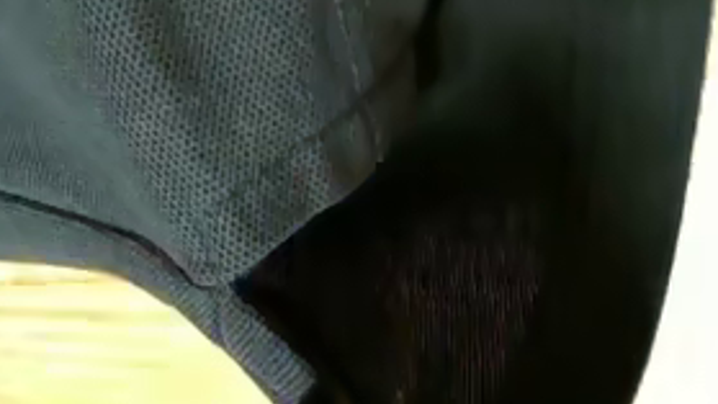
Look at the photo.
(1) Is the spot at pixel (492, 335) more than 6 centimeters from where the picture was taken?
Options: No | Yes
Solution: Yes
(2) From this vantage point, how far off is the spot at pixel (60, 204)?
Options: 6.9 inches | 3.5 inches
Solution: 6.9 inches
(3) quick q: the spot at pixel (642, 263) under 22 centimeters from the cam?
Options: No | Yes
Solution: Yes
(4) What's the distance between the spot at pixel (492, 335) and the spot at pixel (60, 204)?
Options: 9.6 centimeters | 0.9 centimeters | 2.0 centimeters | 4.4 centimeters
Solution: 9.6 centimeters
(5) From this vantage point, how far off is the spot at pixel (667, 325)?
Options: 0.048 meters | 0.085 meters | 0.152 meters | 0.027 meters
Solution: 0.152 meters
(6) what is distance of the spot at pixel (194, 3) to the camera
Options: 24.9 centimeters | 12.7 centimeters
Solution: 12.7 centimeters
